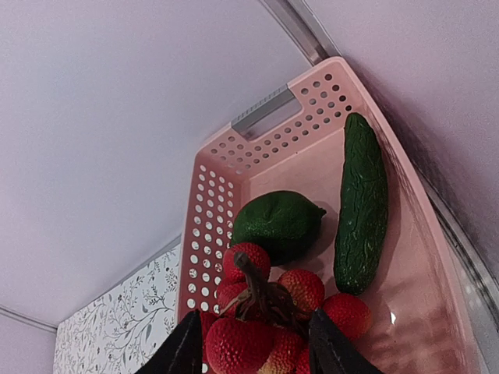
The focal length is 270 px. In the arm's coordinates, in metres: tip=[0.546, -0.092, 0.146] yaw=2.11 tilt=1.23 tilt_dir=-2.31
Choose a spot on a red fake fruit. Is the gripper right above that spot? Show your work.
Red fake fruit: pixel (347, 311)
Going straight down, the gripper lands at: (363, 333)
Offset right in the image ≈ 0.008 m (measured in the arm's xy plane; from this camera angle, the point appears left of the landing spot)
Offset up in the image ≈ 0.013 m
Image right, in the arm's axes = (cos(yaw), sin(yaw)) = (cos(2.11), sin(2.11)) = (-0.513, 0.858)
Image up, in the arm's axes = (-sin(yaw), cos(yaw)) = (-0.858, -0.513)
Move = offset right * image right + offset up * image up = 0.008 * (-0.513, 0.858) + 0.013 * (-0.858, -0.513) = (-0.015, 0.000) m
Target = tip + move = (0.546, -0.092) + (-0.015, 0.000) = (0.531, -0.092) m
Length of the move = sqrt((-0.015)^2 + 0.000^2) = 0.015 m
Lined up (within 0.02 m)? 0.015 < 0.02, so yes
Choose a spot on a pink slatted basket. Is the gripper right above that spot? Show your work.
Pink slatted basket: pixel (419, 334)
Going straight down, the gripper lands at: (363, 333)
Offset right in the image ≈ 0.044 m
Offset up in the image ≈ -0.012 m
Image right, in the arm's axes = (cos(yaw), sin(yaw)) = (cos(2.11), sin(2.11)) = (-0.513, 0.858)
Image up, in the arm's axes = (-sin(yaw), cos(yaw)) = (-0.858, -0.513)
Move = offset right * image right + offset up * image up = 0.044 * (-0.513, 0.858) + (-0.012) * (-0.858, -0.513) = (-0.012, 0.044) m
Target = tip + move = (0.546, -0.092) + (-0.012, 0.044) = (0.534, -0.048) m
Length of the move = sqrt((-0.012)^2 + 0.044^2) = 0.046 m
Lined up (within 0.02 m)? 0.046 >= 0.02, so no
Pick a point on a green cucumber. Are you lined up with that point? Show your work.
Green cucumber: pixel (362, 222)
Going straight down, the gripper lands at: (363, 333)
Offset right in the image ≈ 0.027 m
Offset up in the image ≈ 0.077 m
Image right, in the arm's axes = (cos(yaw), sin(yaw)) = (cos(2.11), sin(2.11)) = (-0.513, 0.858)
Image up, in the arm's axes = (-sin(yaw), cos(yaw)) = (-0.858, -0.513)
Move = offset right * image right + offset up * image up = 0.027 * (-0.513, 0.858) + 0.077 * (-0.858, -0.513) = (-0.080, -0.016) m
Target = tip + move = (0.546, -0.092) + (-0.080, -0.016) = (0.466, -0.108) m
Length of the move = sqrt((-0.080)^2 + (-0.016)^2) = 0.082 m
Lined up (within 0.02 m)? 0.082 >= 0.02, so no
